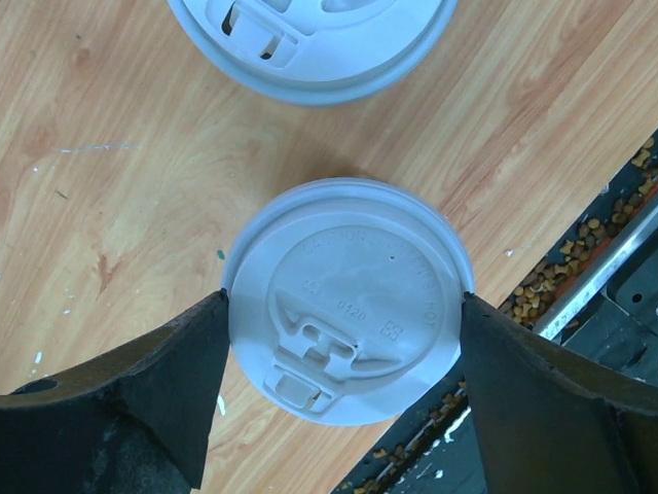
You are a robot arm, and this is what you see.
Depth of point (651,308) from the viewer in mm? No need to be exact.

263 millimetres

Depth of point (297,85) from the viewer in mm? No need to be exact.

127 millimetres

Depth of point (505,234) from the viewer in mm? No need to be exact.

251 millimetres

